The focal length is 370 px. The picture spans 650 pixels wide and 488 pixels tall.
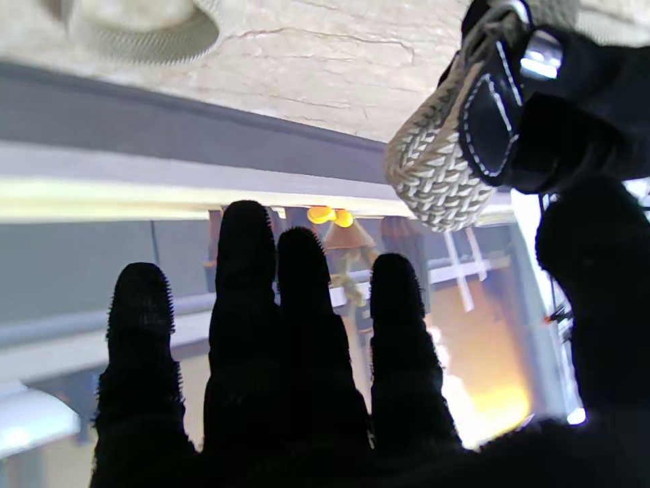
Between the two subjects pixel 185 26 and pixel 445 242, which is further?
pixel 445 242

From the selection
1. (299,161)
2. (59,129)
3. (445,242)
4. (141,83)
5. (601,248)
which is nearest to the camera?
(601,248)

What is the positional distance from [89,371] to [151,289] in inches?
10.43

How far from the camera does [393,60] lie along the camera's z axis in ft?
1.347

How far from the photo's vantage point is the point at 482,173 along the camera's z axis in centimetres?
13.4

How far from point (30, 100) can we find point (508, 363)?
98.8 cm

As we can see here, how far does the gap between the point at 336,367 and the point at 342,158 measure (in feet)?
1.811

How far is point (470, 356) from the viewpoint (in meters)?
0.771

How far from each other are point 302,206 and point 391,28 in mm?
252

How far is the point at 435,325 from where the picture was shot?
70.0 centimetres

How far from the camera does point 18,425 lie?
269 mm

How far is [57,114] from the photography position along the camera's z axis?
0.345m

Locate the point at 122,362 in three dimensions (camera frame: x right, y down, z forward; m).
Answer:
(-0.058, 0.034, 0.104)

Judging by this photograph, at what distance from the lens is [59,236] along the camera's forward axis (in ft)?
1.051

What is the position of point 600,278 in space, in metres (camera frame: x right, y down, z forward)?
(0.045, 0.006, 0.062)

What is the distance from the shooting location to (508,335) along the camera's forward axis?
2.995ft

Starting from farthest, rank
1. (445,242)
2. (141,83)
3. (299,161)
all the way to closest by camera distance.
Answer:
(445,242) → (299,161) → (141,83)

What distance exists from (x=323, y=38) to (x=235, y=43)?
0.276 feet

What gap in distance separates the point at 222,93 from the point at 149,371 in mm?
399

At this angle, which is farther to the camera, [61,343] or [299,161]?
[299,161]

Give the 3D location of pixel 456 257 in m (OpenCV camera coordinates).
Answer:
(0.284, 0.029, 0.812)

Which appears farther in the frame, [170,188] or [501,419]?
[501,419]

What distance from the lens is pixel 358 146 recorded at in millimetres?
662
